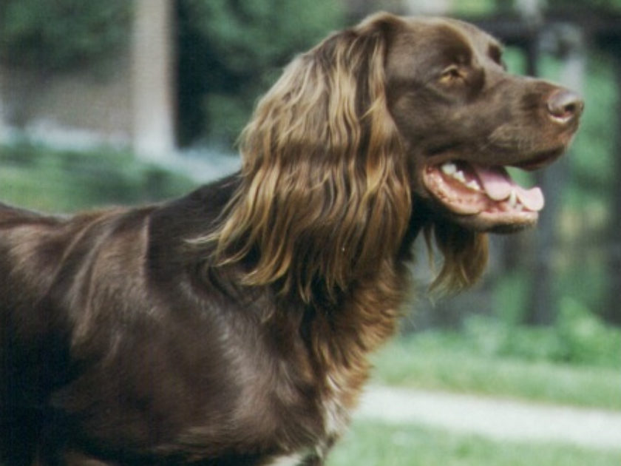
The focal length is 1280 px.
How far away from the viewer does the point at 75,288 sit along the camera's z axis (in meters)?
3.92

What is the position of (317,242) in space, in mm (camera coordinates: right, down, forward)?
(21, 27, 3768)

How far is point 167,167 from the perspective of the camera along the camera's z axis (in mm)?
13117

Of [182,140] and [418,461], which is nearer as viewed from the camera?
[418,461]

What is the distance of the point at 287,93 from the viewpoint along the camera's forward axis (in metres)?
3.82

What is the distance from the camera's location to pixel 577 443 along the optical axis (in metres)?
7.40

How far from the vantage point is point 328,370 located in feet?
12.8

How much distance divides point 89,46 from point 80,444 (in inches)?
367

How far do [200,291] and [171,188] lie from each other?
9210 mm

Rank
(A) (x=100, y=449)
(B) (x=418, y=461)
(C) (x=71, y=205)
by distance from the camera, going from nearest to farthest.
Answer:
(A) (x=100, y=449) → (B) (x=418, y=461) → (C) (x=71, y=205)

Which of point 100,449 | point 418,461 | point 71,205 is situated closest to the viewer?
point 100,449

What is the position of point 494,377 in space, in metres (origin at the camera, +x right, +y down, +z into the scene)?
(1.30, 1.02, 9.08)

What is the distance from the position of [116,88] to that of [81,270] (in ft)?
31.5

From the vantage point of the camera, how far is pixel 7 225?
165 inches

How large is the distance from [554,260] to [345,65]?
9.51 m

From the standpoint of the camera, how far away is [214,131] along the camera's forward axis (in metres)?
13.5

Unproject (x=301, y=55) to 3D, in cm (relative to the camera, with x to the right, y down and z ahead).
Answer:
(-3, -54, 394)

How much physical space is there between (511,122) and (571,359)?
780 centimetres

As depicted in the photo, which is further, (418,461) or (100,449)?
(418,461)

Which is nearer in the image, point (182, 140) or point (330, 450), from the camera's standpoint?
point (330, 450)

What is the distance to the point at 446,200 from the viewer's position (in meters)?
3.93

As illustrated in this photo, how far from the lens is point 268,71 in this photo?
1250 centimetres

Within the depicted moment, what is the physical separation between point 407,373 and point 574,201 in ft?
22.9
